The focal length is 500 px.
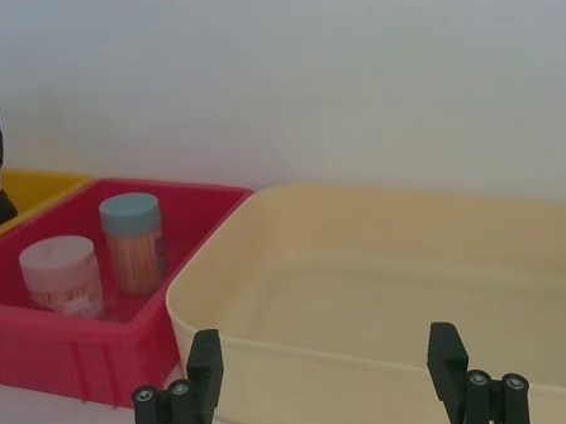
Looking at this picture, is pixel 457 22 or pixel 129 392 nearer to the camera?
pixel 129 392

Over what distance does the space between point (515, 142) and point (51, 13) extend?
0.479m

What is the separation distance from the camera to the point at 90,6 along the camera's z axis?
0.512m

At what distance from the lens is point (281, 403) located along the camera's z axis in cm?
29.8

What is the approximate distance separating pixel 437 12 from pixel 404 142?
0.118 metres

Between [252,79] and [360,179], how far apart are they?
0.477 feet

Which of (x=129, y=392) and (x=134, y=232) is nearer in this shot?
(x=129, y=392)

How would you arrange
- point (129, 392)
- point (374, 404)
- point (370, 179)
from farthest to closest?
point (370, 179), point (129, 392), point (374, 404)

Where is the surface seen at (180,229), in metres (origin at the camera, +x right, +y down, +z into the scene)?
(-0.109, 0.019, 0.535)

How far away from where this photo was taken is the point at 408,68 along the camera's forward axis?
17.55 inches

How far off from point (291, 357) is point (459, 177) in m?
0.284

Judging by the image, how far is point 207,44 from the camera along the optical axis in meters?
0.494

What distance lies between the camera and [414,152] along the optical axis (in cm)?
47.6

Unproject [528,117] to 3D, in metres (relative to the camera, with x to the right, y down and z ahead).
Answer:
(0.217, -0.084, 0.432)

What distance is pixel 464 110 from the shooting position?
44.6 cm

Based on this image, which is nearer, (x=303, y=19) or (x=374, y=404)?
(x=374, y=404)

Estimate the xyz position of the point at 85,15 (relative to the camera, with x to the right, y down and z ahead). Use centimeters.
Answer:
(-20.0, -19.9, 51.7)

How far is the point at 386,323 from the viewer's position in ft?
1.356

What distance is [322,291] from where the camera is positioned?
17.85 inches

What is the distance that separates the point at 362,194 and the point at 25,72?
0.398 m

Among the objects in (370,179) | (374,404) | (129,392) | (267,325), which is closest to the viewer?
(374,404)

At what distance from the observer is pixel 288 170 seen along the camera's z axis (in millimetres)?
525
